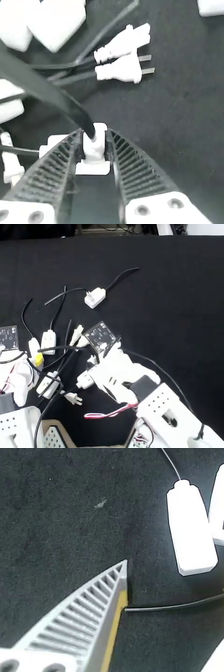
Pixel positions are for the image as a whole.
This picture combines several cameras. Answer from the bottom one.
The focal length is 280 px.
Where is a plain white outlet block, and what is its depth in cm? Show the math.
Location: (190, 531)
Edge pixels: (179, 480), (200, 573)
Apparent size = √((200 - 179)² + (573 - 480)²) = 95 px
Real size ≈ 5.4 cm
Depth = focal length × real size / apparent size = 280 × 5.4 / 95 = 15.9 cm
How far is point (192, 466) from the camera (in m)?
0.186
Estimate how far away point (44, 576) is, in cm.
17.6
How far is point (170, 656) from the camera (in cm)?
16.0
